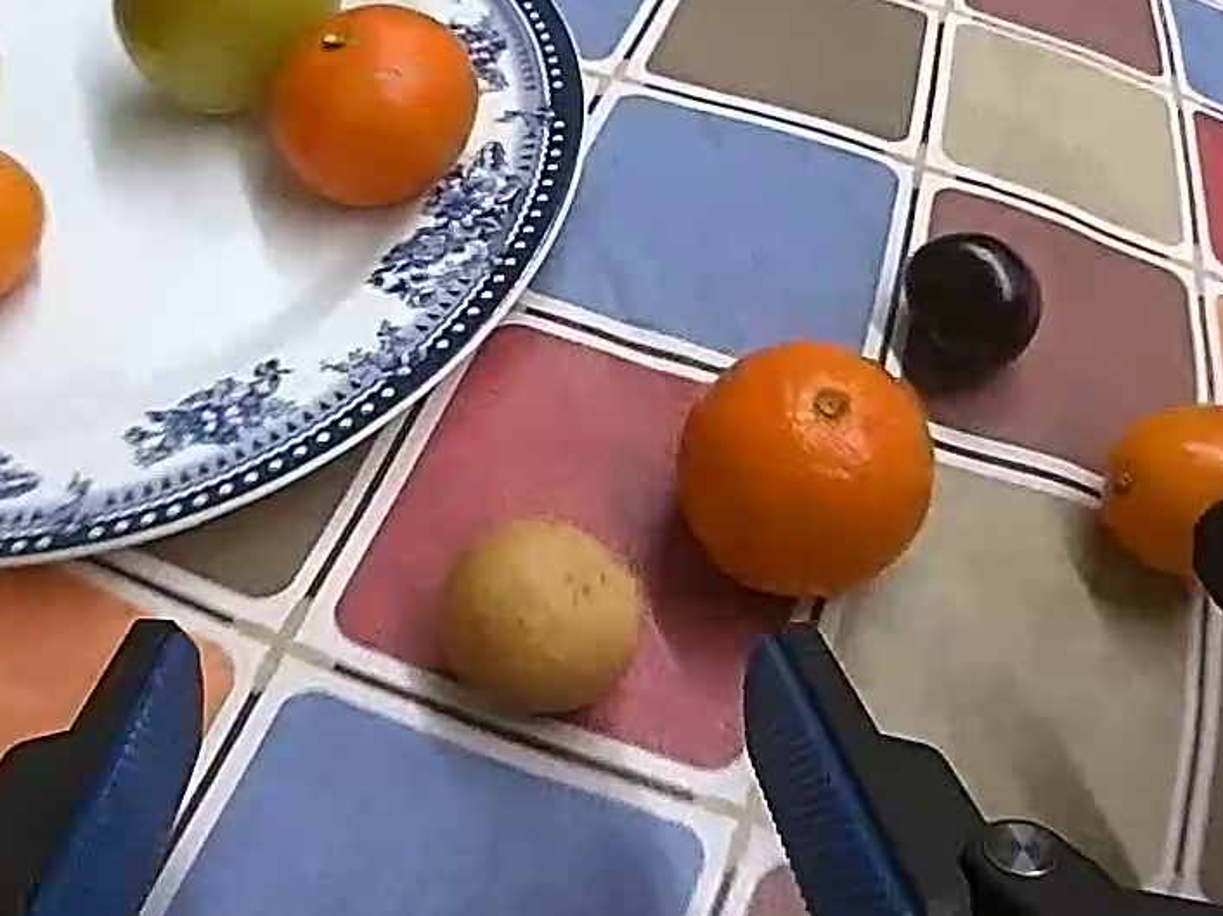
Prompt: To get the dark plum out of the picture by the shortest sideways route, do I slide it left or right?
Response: right

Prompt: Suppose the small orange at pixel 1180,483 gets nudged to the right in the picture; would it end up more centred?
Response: no

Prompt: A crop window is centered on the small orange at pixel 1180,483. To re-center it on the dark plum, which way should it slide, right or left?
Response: left

